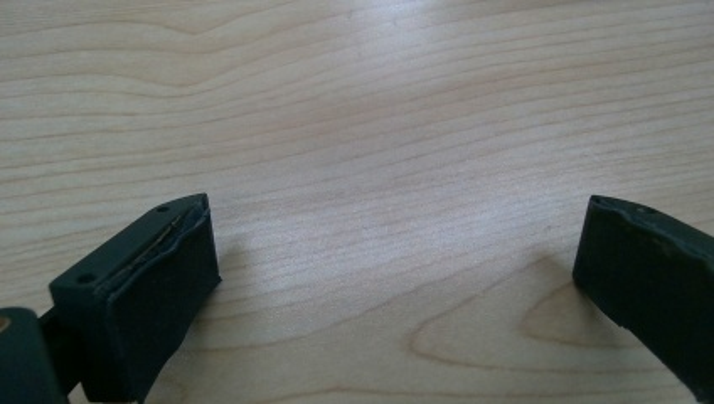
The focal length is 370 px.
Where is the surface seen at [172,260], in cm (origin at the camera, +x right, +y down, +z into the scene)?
(-3.5, 1.1, 6.8)

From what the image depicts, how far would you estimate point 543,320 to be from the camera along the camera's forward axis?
91mm

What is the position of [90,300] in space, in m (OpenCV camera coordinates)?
(-0.039, 0.014, 0.053)

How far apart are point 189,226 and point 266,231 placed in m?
0.029

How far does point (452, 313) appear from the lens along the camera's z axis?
0.303 feet

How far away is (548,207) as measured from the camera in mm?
104

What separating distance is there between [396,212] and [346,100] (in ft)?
0.141

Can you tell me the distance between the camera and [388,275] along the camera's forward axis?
3.81 inches

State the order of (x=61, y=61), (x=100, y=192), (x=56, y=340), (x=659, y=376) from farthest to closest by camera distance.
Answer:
(x=61, y=61) > (x=100, y=192) > (x=659, y=376) > (x=56, y=340)

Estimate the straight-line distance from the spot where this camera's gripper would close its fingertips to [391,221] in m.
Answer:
0.009

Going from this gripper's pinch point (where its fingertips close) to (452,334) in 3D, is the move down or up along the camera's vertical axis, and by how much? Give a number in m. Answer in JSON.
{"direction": "down", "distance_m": 0.031}

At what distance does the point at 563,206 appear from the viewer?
0.104m

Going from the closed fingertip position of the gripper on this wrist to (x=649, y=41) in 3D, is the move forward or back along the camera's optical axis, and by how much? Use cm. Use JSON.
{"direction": "forward", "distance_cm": 1.9}

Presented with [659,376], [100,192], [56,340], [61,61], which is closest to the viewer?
[56,340]

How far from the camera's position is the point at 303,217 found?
0.340 ft

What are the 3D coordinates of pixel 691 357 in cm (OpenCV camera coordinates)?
(5.7, 2.7, 6.2)

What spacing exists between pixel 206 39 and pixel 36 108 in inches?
2.37

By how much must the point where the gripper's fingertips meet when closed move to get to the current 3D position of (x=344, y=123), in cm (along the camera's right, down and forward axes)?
(-1.4, -2.7, 0.5)

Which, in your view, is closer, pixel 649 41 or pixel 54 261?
pixel 54 261

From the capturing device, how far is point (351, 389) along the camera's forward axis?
0.086 m

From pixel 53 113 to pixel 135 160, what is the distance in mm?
37

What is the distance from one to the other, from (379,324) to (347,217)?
0.030m

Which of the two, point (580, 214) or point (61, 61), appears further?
point (61, 61)

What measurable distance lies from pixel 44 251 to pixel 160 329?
0.063 m

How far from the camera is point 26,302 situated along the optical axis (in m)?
0.095

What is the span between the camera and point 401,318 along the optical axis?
9.2cm
